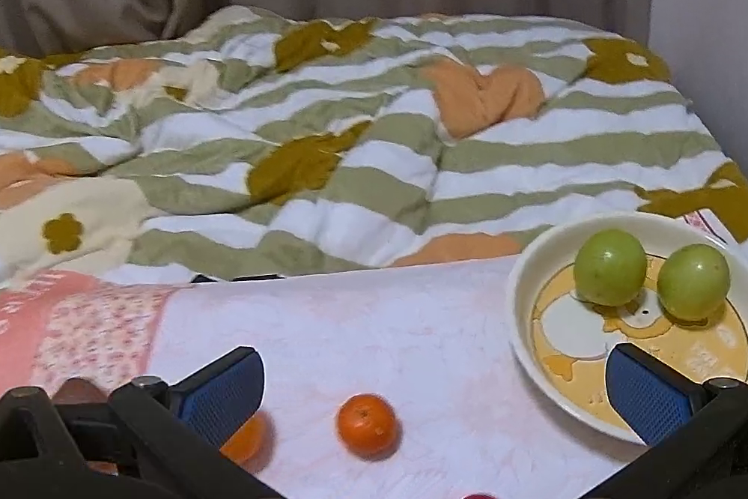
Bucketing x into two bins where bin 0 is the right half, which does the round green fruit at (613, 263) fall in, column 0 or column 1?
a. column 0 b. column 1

a. column 0

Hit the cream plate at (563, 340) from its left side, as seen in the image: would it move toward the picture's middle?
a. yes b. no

b. no

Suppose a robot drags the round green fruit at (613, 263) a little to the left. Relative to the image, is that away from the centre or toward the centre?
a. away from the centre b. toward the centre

b. toward the centre

